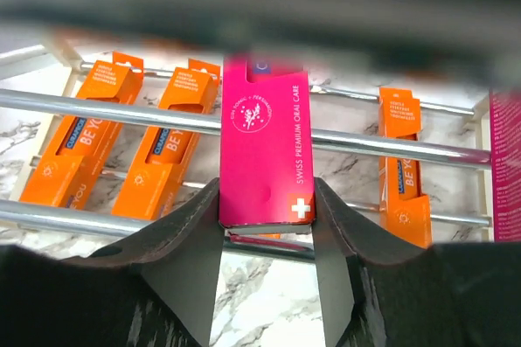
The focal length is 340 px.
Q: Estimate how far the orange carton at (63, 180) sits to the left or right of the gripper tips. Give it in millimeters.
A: Left: 183 millimetres.
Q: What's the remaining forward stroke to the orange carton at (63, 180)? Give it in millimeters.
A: 83 millimetres.
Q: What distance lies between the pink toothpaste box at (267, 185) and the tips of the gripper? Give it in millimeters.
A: 24 millimetres.
